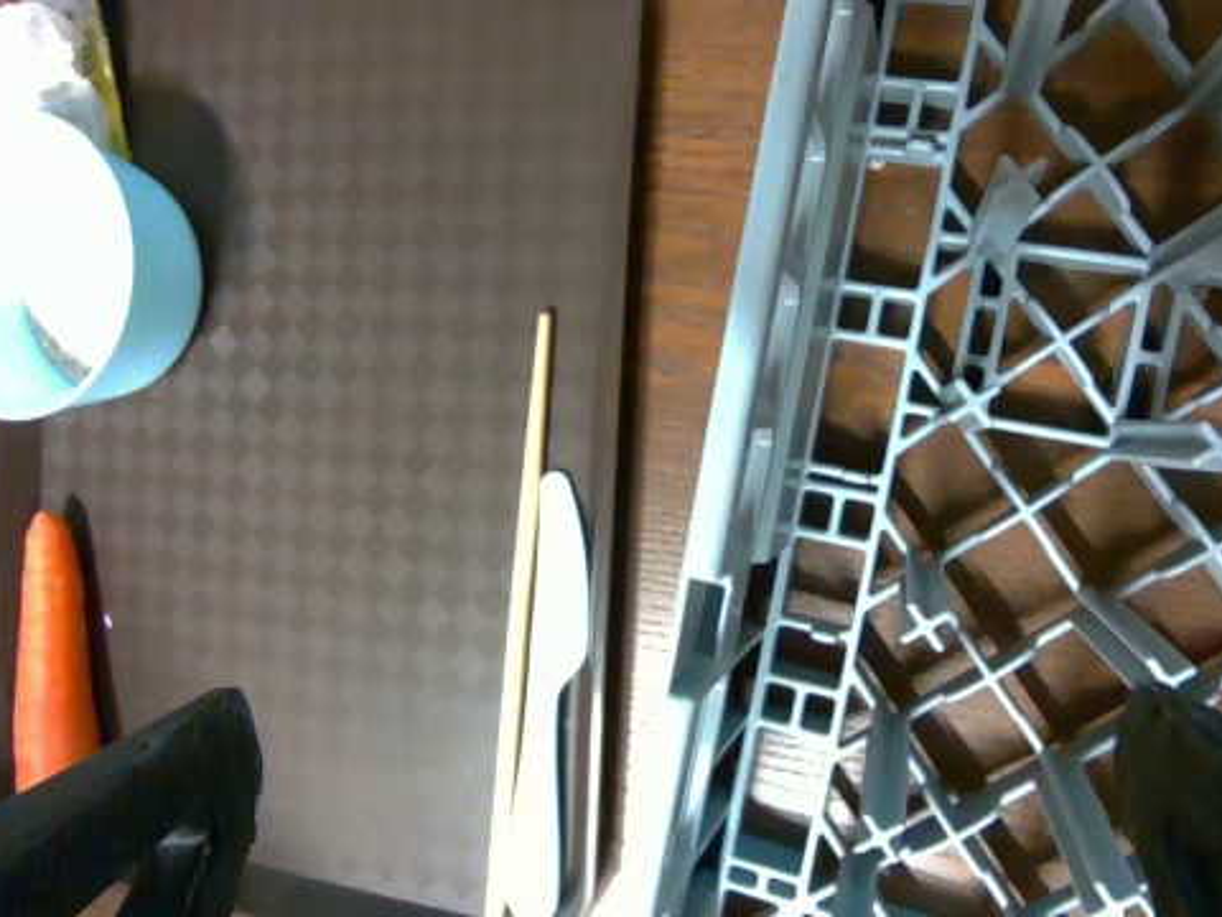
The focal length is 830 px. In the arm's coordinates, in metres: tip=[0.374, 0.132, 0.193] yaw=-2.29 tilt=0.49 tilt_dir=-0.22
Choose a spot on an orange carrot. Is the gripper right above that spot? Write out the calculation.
Orange carrot: at (54, 711)
Spot straight below the gripper: (840, 557)
Offset right in the image: about -0.333 m
Offset up in the image: about -0.080 m
Image right, in the arm's axes = (cos(yaw), sin(yaw)) = (cos(-2.29), sin(-2.29)) = (-0.659, -0.752)
Image up, in the arm's axes = (-sin(yaw), cos(yaw)) = (0.752, -0.659)
Move = offset right * image right + offset up * image up = -0.333 * (-0.659, -0.752) + (-0.080) * (0.752, -0.659) = (0.159, 0.303) m
Target = tip + move = (0.374, 0.132) + (0.159, 0.303) = (0.533, 0.435) m
Length of the move = sqrt(0.159^2 + 0.303^2) = 0.342 m
Lined up (within 0.02 m)? 0.342 >= 0.02, so no
